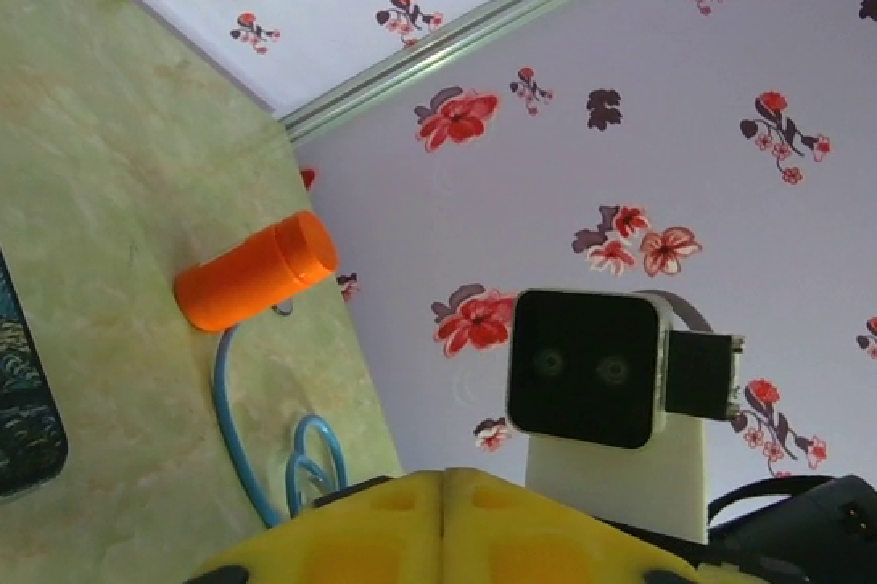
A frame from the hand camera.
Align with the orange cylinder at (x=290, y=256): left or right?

left

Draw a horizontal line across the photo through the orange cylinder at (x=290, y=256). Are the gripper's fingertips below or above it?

below

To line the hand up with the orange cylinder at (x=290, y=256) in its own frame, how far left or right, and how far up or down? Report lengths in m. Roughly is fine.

0.11 left, 0.13 down

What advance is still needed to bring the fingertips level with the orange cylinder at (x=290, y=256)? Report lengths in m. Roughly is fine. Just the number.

0.31

